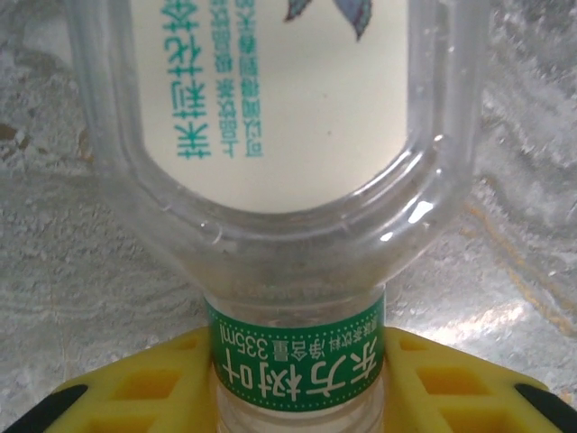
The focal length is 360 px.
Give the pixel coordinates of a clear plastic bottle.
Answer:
[270,135]

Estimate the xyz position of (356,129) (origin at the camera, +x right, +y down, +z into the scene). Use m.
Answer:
(0.010, -0.014, 0.057)

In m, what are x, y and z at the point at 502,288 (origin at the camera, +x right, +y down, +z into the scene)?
(0.064, 0.022, 0.107)

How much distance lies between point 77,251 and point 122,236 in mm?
14

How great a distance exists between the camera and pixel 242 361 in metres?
0.069

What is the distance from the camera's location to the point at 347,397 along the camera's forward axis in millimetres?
72

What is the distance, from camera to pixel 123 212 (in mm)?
99

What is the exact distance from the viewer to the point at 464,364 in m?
0.069

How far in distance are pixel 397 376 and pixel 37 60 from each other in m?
0.116

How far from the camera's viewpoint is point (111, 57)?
3.58 inches

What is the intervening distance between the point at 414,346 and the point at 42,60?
0.385ft

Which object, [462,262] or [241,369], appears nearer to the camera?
[241,369]

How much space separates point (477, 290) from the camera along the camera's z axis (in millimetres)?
107

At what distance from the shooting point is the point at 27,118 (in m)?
0.095

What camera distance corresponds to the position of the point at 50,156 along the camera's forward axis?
97 millimetres

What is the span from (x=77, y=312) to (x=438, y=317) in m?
0.110
